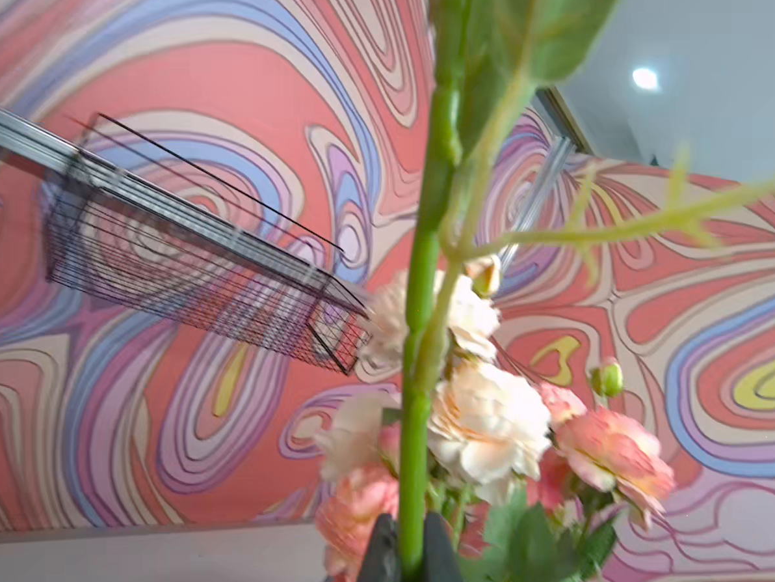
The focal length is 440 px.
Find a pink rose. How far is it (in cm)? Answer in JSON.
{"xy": [366, 496], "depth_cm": 23.2}
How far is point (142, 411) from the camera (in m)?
0.647
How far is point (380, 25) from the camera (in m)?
0.679
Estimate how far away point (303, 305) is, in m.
0.759
